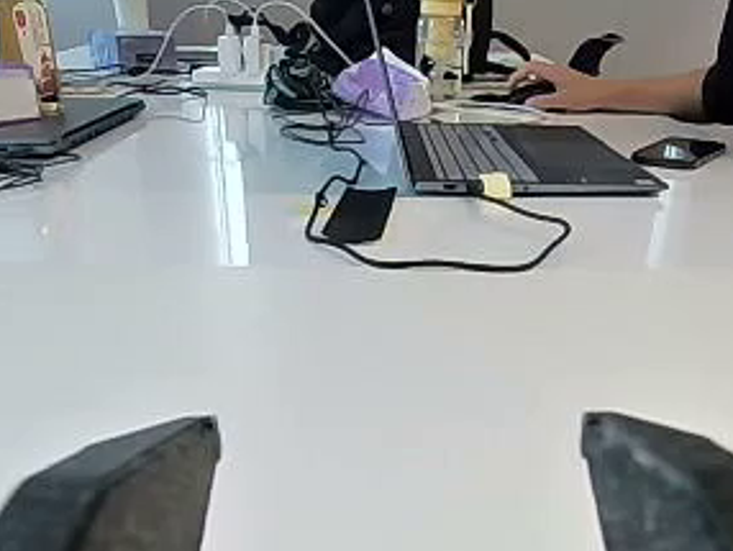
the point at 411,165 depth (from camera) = 75.0 centimetres
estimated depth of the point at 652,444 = 8.0 centimetres
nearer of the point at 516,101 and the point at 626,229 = the point at 626,229
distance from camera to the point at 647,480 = 7.5 centimetres
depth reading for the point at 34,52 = 94.5 centimetres
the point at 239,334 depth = 40.0 centimetres
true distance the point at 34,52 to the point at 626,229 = 69.6 centimetres
